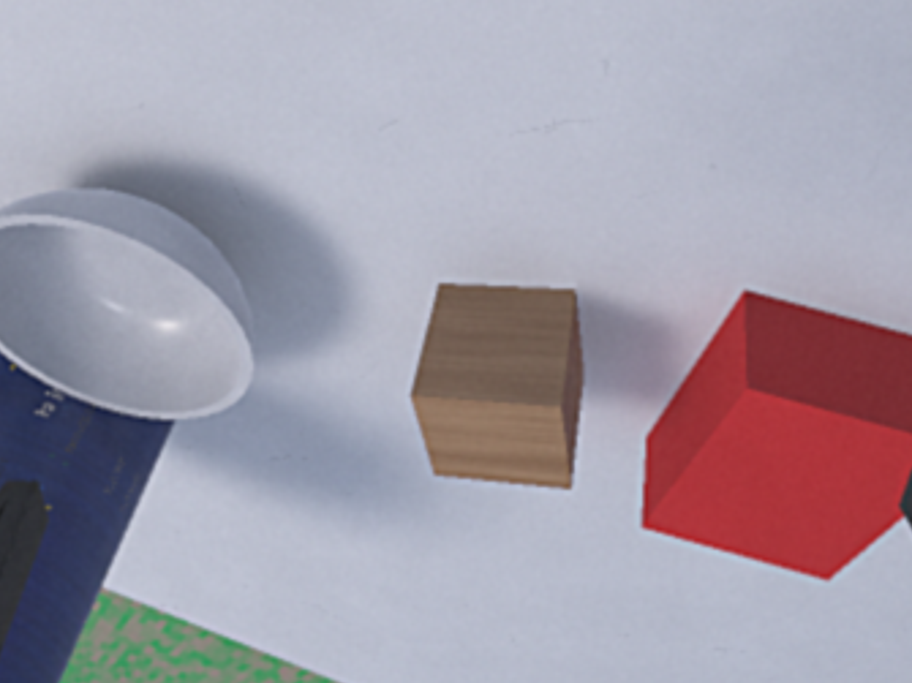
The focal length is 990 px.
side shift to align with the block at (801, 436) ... Right 8.1 centimetres
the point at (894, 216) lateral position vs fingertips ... Right 9.5 centimetres
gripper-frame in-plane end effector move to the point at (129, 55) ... Left 6.8 centimetres / up 0.8 centimetres
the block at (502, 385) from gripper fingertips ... 10.6 centimetres
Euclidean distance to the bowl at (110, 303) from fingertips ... 18.7 centimetres
